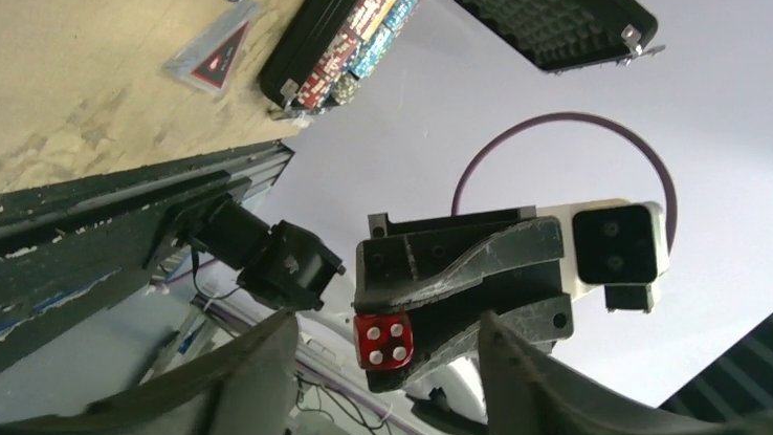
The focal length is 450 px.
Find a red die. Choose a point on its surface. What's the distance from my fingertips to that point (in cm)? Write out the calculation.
Where the fingertips would meet: at (388, 317), depth ≈ 14.8 cm
Red die: at (384, 341), depth ≈ 15.6 cm
Forward = object depth − fingertip depth = 15.6 − 14.8 = 0.8 cm
Right of the fingertips ≈ -0.2 cm
Down from the fingertips ≈ 1.0 cm
Straight-line distance = √(forward² + right² + down²) = √(0.8² + (-0.2)² + 1.0²) = 1.3 cm
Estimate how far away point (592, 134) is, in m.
0.765
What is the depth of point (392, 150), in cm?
76.9
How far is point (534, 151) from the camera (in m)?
0.772
